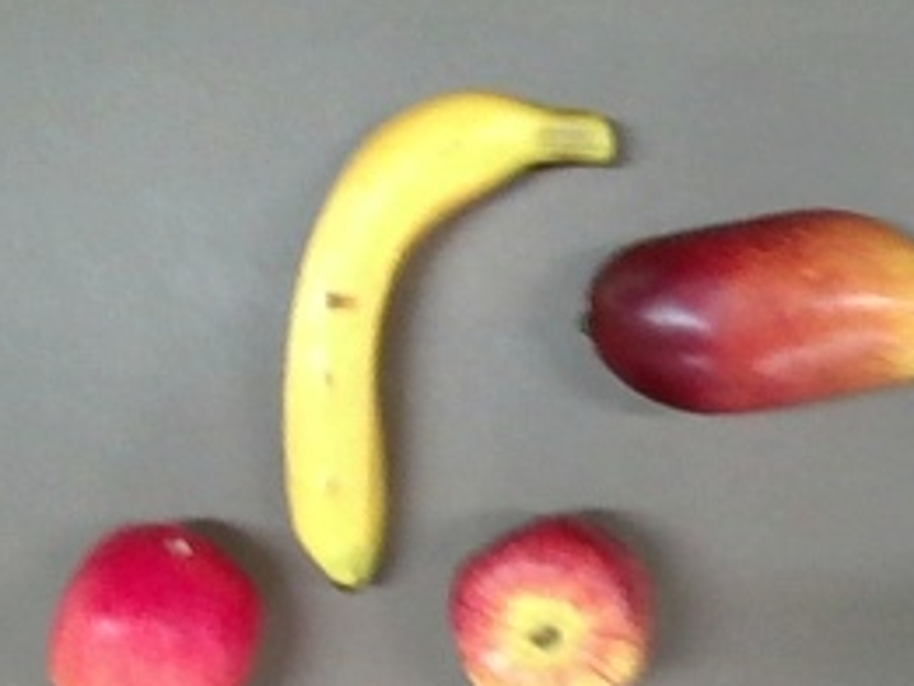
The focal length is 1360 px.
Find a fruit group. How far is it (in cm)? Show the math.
Location: (786, 309)
Edges: (756, 217), (788, 403)
Span in pixels = sqrt((788 - 756)^2 + (403 - 217)^2) = 189 px
Actual span: about 6.2 cm
Distance from the camera = focal length * actual span / span in pixels = 1360 * 6.2 / 189 = 44.6 cm
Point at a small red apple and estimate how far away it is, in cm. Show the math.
Location: (551, 610)
Edges: (465, 660), (646, 570)
Span in pixels = sqrt((646 - 465)^2 + (660 - 570)^2) = 202 px
Actual span: about 6.9 cm
Distance from the camera = focal length * actual span / span in pixels = 1360 * 6.9 / 202 = 46.5 cm
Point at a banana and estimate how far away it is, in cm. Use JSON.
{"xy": [442, 152], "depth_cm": 46.7}
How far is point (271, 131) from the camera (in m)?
0.506
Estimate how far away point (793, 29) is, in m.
0.474
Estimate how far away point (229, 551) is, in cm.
53.1
